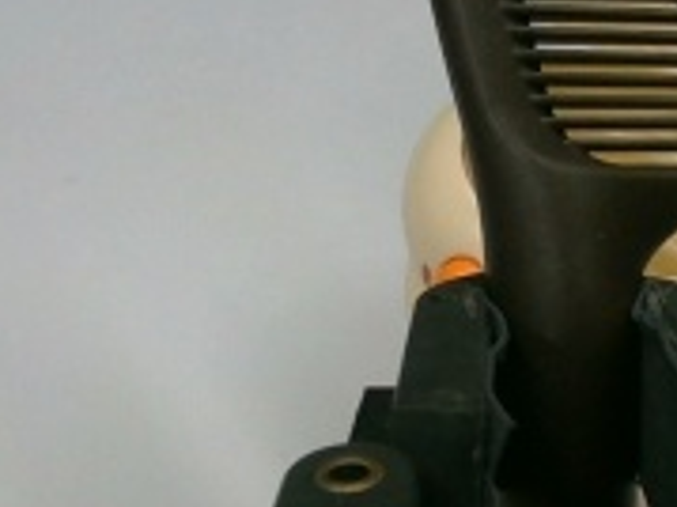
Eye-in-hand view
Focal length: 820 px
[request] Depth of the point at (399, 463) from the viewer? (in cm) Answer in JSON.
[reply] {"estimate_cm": 7.1}
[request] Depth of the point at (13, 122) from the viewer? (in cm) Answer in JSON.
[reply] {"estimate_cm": 36.9}
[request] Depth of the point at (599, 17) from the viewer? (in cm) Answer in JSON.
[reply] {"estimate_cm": 9.3}
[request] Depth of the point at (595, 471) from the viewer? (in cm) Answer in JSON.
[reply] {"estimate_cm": 8.9}
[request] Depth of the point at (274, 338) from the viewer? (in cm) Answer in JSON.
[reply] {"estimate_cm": 28.2}
